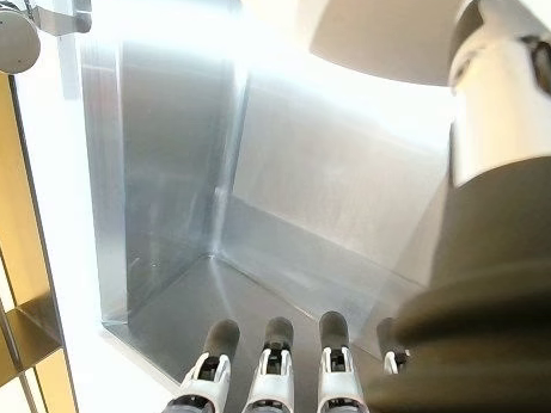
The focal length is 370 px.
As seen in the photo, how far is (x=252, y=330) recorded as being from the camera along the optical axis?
54.4cm

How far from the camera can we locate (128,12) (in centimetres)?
31.1

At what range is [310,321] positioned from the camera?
1.912ft

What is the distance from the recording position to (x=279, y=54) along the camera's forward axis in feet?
1.526

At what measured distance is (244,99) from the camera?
1.639ft

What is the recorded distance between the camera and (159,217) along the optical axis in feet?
1.599

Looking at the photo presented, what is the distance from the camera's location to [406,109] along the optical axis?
43.2 cm

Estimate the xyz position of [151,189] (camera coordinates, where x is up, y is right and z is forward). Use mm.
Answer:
(19, -145, 447)

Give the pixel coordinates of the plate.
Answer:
(375, 5)

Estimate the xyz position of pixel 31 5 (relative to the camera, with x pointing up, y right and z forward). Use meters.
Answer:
(0.155, -0.188, 0.314)

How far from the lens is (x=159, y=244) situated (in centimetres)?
51.7
